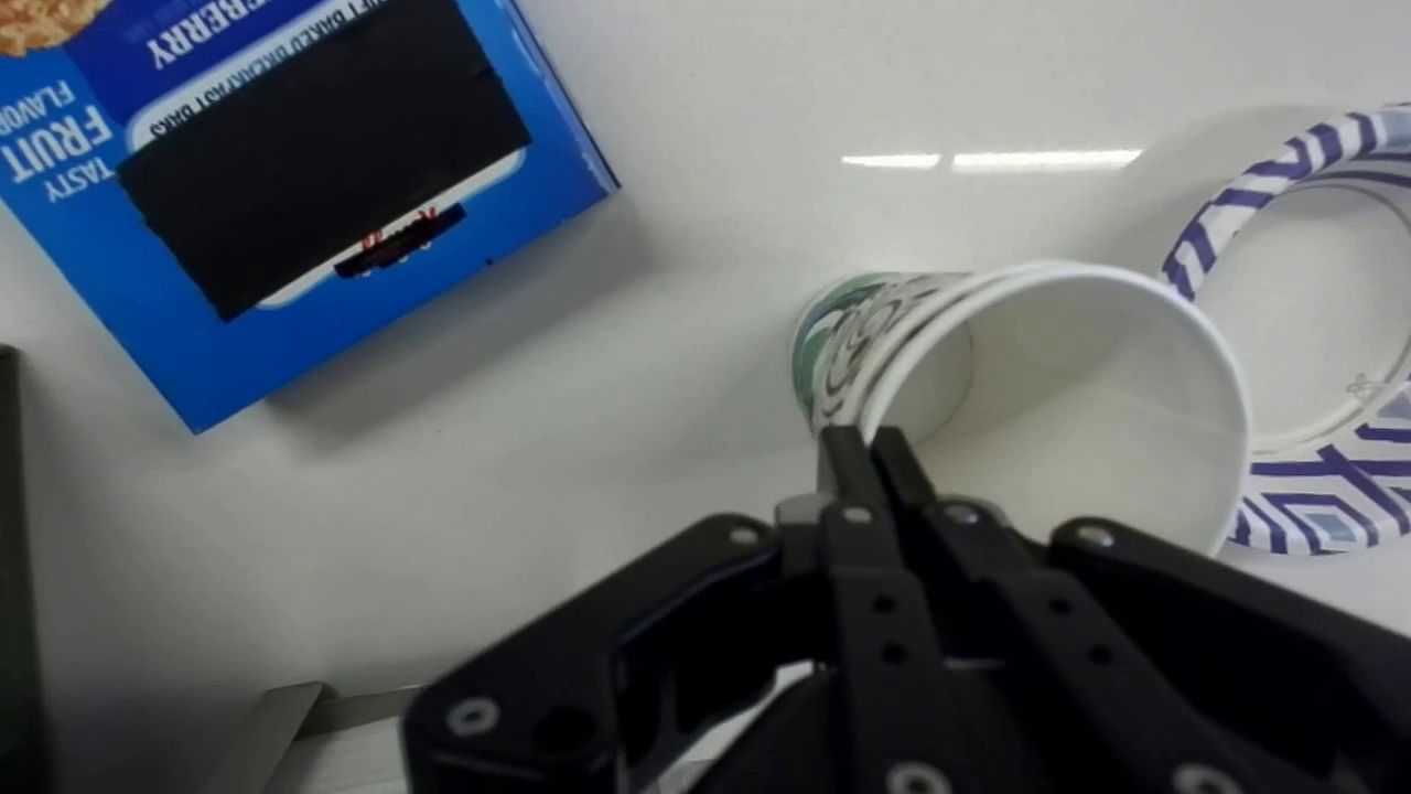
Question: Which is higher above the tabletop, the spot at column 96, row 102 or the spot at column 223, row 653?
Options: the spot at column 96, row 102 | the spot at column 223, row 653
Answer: the spot at column 96, row 102

